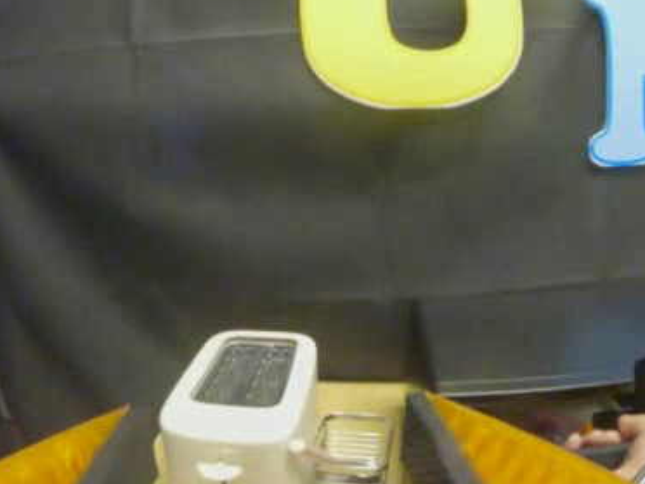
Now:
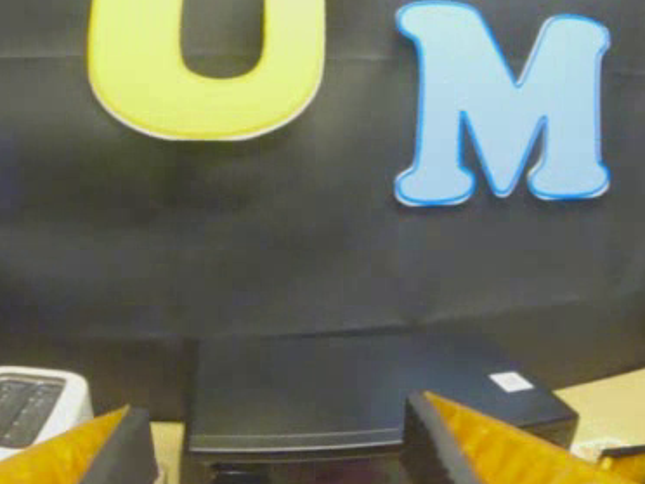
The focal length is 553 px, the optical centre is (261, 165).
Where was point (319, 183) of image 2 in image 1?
[519, 147]
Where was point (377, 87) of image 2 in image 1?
[568, 55]
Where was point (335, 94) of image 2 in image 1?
[531, 63]
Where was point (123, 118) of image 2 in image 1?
[342, 90]
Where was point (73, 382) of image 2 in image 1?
[303, 343]
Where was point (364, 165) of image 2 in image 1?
[560, 130]
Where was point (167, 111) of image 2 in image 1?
[382, 82]
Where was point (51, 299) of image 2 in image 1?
[272, 265]
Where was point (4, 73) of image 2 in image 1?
[216, 53]
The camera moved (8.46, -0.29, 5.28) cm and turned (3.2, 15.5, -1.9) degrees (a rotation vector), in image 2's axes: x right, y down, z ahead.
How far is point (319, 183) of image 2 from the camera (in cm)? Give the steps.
Match in image 1: (519, 147)
Lens distortion: too large to triangulate
Depth by eye ≈ 70.6 cm
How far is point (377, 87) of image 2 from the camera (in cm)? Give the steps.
Match in image 1: (568, 55)
Lens distortion: too large to triangulate
Depth by eye ≈ 71.1 cm
